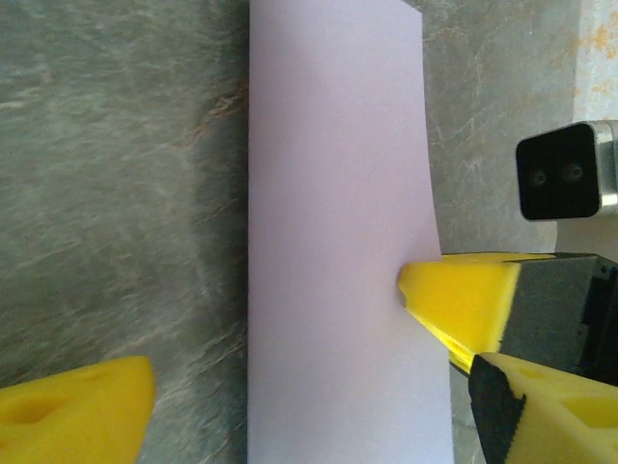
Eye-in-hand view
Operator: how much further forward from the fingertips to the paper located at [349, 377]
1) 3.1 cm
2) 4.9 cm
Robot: 1)
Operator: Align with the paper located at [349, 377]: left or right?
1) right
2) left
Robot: 1)
